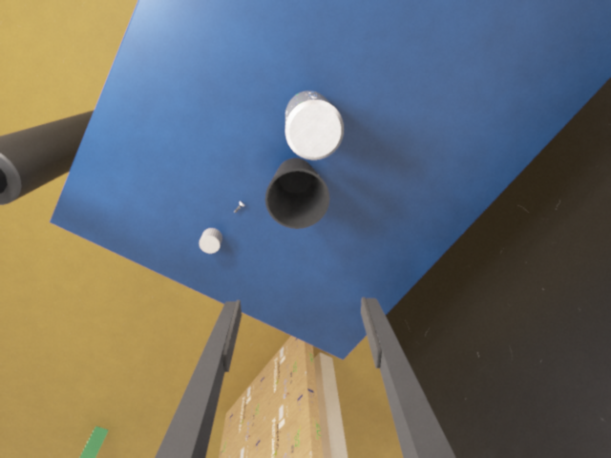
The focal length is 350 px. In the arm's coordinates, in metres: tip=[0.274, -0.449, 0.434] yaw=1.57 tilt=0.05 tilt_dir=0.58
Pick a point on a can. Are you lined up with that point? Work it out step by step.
Can: pixel (313, 126)
Going straight down, the gripper lands at: (290, 141)
Gap right in the image ≈ 0.025 m
Gap up in the image ≈ 0.042 m
Image right, in the arm's axes = (cos(yaw), sin(yaw)) = (cos(1.57), sin(1.57)) = (0.001, 1.000)
Image up, in the arm's axes = (-sin(yaw), cos(yaw)) = (-1.000, 0.001)
Move = gap right * image right + gap up * image up = 0.025 * (0.001, 1.000) + 0.042 * (-1.000, 0.001) = (-0.042, 0.025) m
Target = tip + move = (0.274, -0.449) + (-0.042, 0.025) = (0.232, -0.424) m
Distance to move = sqrt((-0.042)^2 + 0.025^2) = 0.049 m
Lined up (within 0.02 m)? 0.049 >= 0.02, so no
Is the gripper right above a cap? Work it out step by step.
Cap: pixel (210, 240)
Going straight down, the gripper lands at: (290, 141)
Gap right in the image ≈ -0.132 m
Gap up in the image ≈ -0.148 m
Image right, in the arm's axes = (cos(yaw), sin(yaw)) = (cos(1.57), sin(1.57)) = (0.001, 1.000)
Image up, in the arm's axes = (-sin(yaw), cos(yaw)) = (-1.000, 0.001)
Move = gap right * image right + gap up * image up = -0.132 * (0.001, 1.000) + (-0.148) * (-1.000, 0.001) = (0.148, -0.132) m
Target = tip + move = (0.274, -0.449) + (0.148, -0.132) = (0.422, -0.581) m
Distance to move = sqrt(0.148^2 + (-0.132)^2) = 0.198 m
Lined up (within 0.02 m)? 0.198 >= 0.02, so no
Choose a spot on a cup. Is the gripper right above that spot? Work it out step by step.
Cup: pixel (297, 195)
Going straight down, the gripper lands at: (290, 141)
Gap right in the image ≈ 0.008 m
Gap up in the image ≈ -0.081 m
Image right, in the arm's axes = (cos(yaw), sin(yaw)) = (cos(1.57), sin(1.57)) = (0.001, 1.000)
Image up, in the arm's axes = (-sin(yaw), cos(yaw)) = (-1.000, 0.001)
Move = gap right * image right + gap up * image up = 0.008 * (0.001, 1.000) + (-0.081) * (-1.000, 0.001) = (0.081, 0.008) m
Target = tip + move = (0.274, -0.449) + (0.081, 0.008) = (0.355, -0.441) m
Distance to move = sqrt(0.081^2 + 0.008^2) = 0.081 m
Lined up (within 0.02 m)? 0.081 >= 0.02, so no
